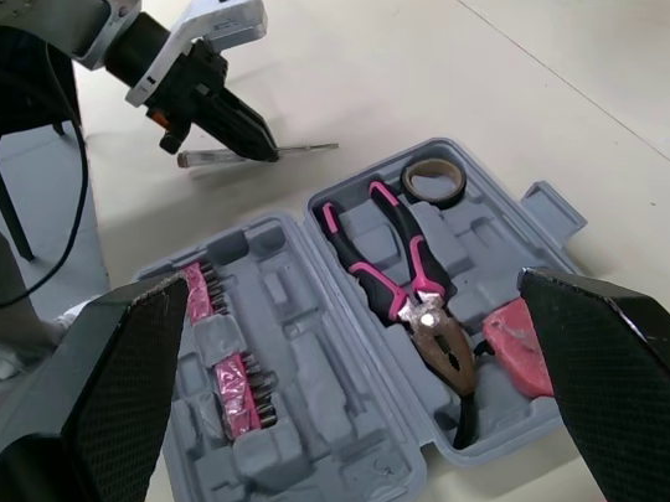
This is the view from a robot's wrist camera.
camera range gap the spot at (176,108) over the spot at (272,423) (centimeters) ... 9
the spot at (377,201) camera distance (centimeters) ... 33
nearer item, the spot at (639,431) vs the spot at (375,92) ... spot at (639,431)
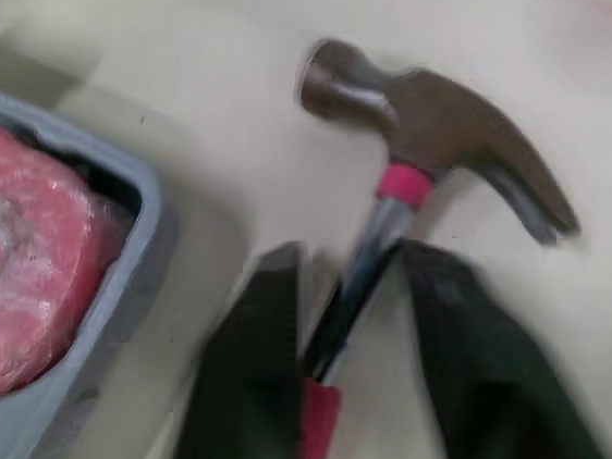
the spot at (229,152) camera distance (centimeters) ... 11
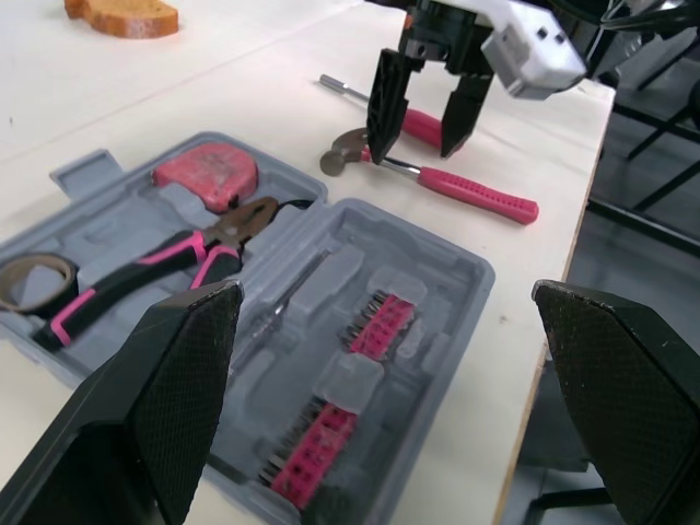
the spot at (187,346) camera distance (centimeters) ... 7
